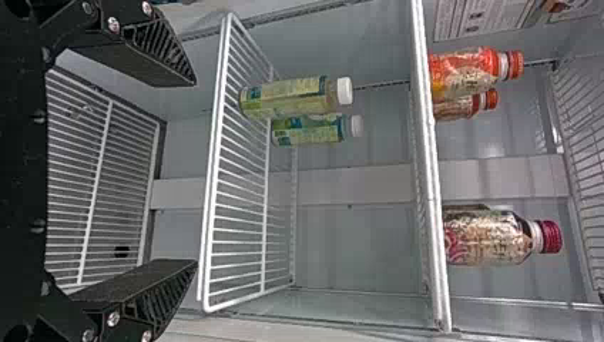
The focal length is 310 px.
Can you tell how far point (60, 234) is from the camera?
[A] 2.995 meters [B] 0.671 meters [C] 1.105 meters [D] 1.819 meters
[B]

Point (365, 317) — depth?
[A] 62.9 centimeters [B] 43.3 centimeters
[B]

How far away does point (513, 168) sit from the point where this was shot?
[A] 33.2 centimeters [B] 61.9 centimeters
[B]

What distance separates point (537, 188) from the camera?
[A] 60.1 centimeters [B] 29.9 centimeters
[A]

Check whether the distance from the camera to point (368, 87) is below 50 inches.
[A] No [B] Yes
[B]

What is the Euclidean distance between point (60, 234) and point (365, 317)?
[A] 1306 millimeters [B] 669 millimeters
[B]

